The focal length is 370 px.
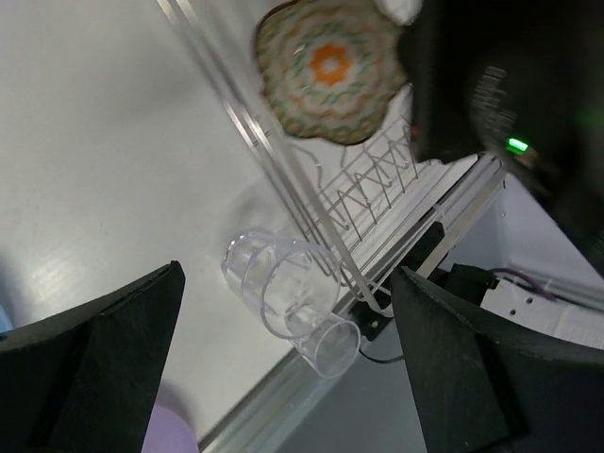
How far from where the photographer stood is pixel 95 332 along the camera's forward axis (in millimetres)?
88

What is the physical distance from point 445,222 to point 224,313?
0.38 m

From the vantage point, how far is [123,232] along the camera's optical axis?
11.79 inches

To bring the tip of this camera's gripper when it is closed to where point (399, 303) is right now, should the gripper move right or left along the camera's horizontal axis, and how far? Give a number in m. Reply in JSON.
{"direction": "right", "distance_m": 0.043}

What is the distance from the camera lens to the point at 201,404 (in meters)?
0.38

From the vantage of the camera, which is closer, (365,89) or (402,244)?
(365,89)

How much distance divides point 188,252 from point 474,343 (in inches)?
11.55

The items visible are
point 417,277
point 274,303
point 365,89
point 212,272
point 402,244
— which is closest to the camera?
point 417,277

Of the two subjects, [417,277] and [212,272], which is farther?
[212,272]

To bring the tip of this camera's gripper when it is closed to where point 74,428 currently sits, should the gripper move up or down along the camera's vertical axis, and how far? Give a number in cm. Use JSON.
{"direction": "down", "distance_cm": 2.6}

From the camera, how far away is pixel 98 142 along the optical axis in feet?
0.90

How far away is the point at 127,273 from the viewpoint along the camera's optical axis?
30.8cm

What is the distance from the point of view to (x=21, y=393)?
65 mm

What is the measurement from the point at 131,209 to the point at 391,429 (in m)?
0.55

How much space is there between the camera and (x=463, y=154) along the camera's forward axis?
16.9cm

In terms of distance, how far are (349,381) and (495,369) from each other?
48.3 cm

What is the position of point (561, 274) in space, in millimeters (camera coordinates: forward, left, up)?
(698, -498, -86)

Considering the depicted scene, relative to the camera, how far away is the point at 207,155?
0.33 m

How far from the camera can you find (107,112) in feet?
0.90

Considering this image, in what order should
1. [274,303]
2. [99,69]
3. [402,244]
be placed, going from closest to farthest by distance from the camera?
[99,69]
[274,303]
[402,244]

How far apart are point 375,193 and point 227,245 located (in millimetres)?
207

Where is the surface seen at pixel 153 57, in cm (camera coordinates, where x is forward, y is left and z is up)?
(28.5, 11.5, 13.4)

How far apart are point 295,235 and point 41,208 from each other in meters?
0.23

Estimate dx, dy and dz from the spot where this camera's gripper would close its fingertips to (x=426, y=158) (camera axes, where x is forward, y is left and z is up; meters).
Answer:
(0.015, -0.062, 0.049)

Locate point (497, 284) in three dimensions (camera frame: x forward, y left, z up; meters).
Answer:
(0.400, -0.215, -0.061)

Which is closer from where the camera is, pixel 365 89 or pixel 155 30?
pixel 365 89

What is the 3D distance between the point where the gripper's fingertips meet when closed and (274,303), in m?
0.27
